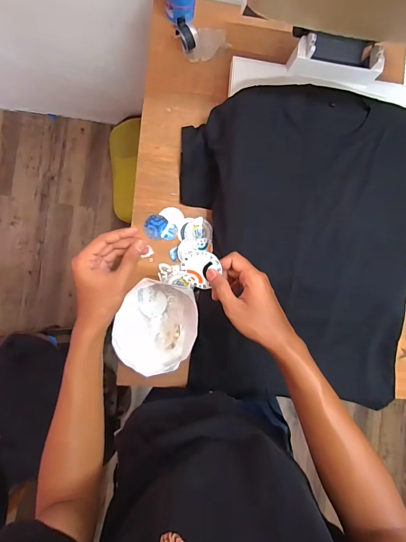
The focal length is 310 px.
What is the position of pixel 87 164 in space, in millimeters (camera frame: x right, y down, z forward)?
(-542, -496, 1456)

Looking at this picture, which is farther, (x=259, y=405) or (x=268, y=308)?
(x=259, y=405)

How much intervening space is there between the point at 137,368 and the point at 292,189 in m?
0.492

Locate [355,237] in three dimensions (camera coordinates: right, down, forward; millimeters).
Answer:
(327, -72, 667)

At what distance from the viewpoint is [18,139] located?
145.8 cm

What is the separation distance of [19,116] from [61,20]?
1.560 feet

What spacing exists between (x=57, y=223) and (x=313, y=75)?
1232 mm

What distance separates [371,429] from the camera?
1607 millimetres

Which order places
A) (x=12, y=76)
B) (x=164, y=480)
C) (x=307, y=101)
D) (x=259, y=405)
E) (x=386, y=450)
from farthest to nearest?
1. (x=386, y=450)
2. (x=12, y=76)
3. (x=259, y=405)
4. (x=307, y=101)
5. (x=164, y=480)

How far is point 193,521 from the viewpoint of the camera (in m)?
0.294

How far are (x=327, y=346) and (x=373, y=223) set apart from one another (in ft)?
0.941

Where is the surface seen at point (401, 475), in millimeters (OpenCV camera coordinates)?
(1040, 1069, 1628)

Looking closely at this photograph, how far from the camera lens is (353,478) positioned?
0.356 m

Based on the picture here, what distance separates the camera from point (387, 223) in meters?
0.677

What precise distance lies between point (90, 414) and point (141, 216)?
0.417 m

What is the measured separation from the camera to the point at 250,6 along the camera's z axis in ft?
1.889

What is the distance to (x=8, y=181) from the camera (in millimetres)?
1432

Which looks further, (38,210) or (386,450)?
(386,450)

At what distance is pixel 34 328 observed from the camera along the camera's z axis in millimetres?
1441

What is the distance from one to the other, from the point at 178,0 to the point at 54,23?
113.8 centimetres

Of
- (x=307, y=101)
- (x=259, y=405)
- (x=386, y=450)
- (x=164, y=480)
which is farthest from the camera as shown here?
(x=386, y=450)

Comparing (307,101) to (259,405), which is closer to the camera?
(307,101)

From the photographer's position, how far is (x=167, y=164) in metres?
0.695
